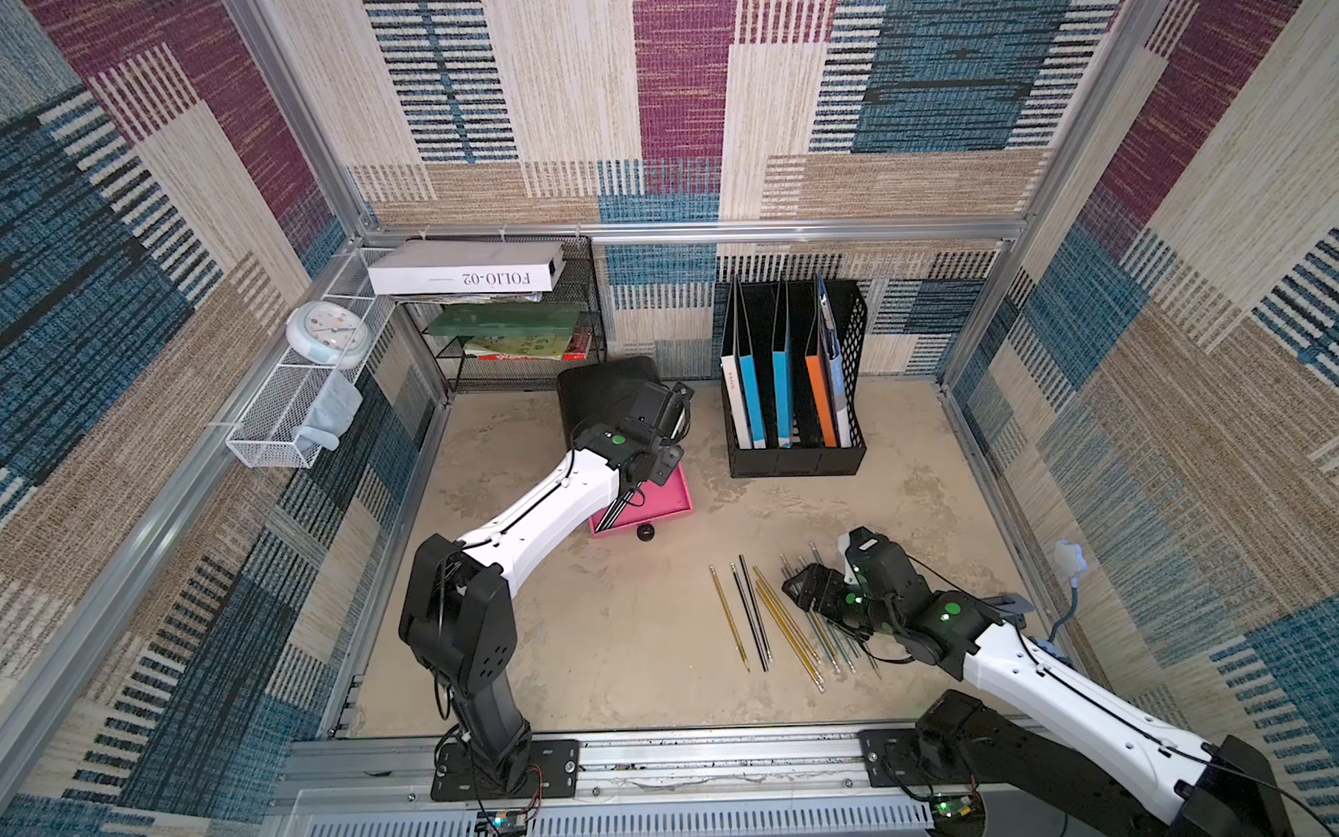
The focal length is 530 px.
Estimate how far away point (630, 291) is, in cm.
108.1
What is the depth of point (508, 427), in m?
1.158
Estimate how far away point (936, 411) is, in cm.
119.3
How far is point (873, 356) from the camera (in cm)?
122.8
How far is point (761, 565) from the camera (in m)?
0.941
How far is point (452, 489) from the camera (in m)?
1.062
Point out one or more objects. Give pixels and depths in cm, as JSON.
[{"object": "teal folder", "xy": [782, 355], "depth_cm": 84.2}, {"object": "orange folder", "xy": [813, 363], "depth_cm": 86.7}, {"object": "black mesh file holder", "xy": [847, 297], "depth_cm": 105.2}, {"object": "black mesh wire shelf", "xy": [474, 342], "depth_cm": 101.6}, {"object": "green book", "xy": [549, 317], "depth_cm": 104.5}, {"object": "white binder", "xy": [733, 381], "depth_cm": 88.2}]
